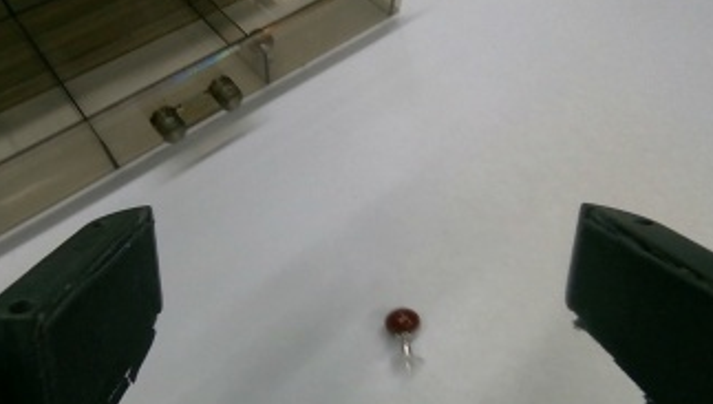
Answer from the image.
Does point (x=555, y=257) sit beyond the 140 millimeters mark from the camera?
yes
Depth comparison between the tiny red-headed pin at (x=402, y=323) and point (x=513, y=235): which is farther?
point (x=513, y=235)
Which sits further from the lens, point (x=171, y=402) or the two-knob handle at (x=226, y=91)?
two-knob handle at (x=226, y=91)
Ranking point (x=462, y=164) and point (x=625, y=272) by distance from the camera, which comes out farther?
point (x=462, y=164)
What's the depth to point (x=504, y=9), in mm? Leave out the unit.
249
